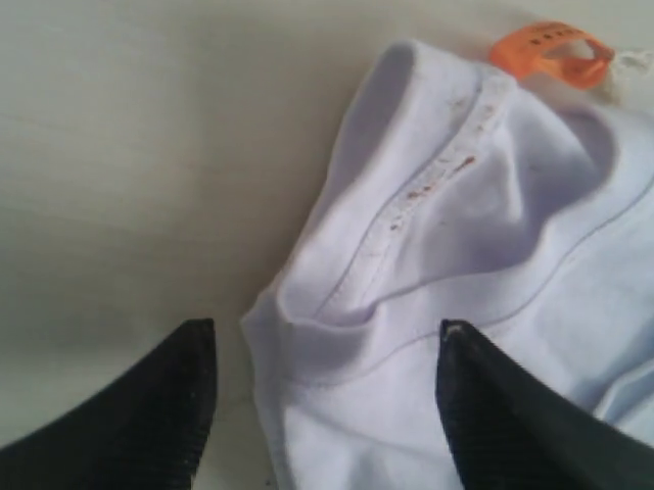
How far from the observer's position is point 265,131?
0.452 feet

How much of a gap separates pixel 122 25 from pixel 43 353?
8.5 centimetres

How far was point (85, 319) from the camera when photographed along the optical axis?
0.133 metres

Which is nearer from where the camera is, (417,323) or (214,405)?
(214,405)

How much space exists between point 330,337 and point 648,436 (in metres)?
0.151

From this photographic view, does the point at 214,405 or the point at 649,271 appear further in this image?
the point at 649,271

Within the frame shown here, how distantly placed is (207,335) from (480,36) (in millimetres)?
116

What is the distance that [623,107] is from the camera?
6.83 inches

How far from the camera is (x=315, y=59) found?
0.454ft

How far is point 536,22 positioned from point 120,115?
0.412 feet

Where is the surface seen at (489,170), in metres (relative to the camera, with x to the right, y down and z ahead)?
(0.047, -0.015, 0.144)

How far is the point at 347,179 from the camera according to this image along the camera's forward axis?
0.453 feet

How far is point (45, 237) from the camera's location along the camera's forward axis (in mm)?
126

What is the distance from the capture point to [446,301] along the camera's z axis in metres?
0.153

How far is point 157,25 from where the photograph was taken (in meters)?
0.125

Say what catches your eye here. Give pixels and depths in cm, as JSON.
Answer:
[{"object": "collar", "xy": [450, 164], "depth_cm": 13.7}]

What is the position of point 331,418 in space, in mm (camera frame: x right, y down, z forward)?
(2, 57, 146)
